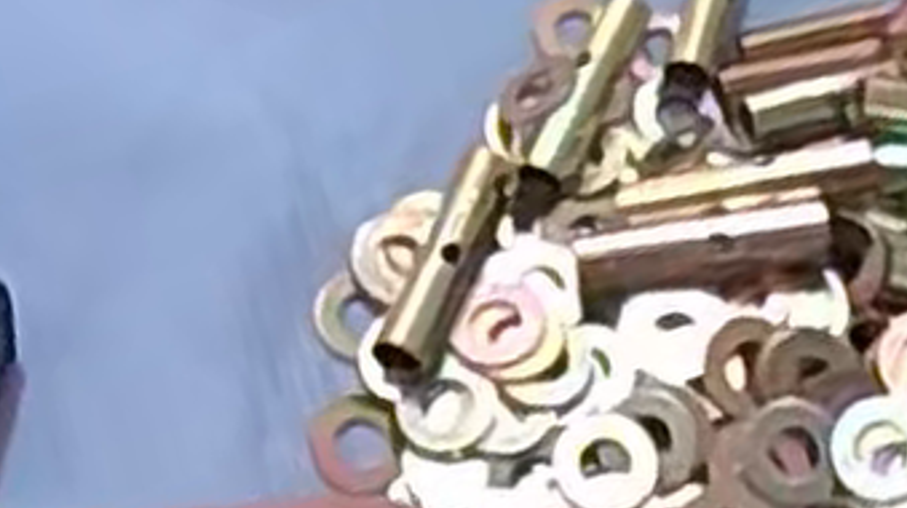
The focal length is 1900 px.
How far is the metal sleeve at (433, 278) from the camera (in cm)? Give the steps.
Endpoints: (495, 152), (394, 378)
Physical size ≈ 4.2 cm
Apparent size = √((495 − 394)² + (378 − 152)²) = 248 px
Depth = focal length × physical size ÷ apparent size = 1900 × 4.2 ÷ 248 = 32.2 cm
